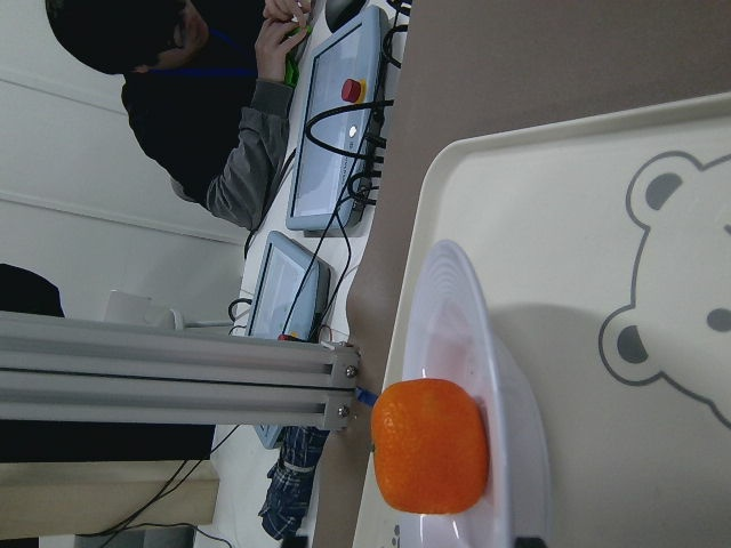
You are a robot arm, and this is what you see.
Query: what is distance between the point at (680,473) and the point at (87,501)
(Unit: m) Number only.
Result: 0.994
Query: What depth does the camera see the point at (597,262) at? (Unit: m) Number only.
Result: 0.255
Query: Pick the nearer of the point at (408,104) and the point at (470,437).
Result: point at (470,437)
Query: I'd like the distance from the camera to the point at (680,473). (Unit: m) Number only.
Result: 0.207
Query: I want to know how far the point at (669,249) is from the camera. (Unit: m) Number only.
Result: 0.226
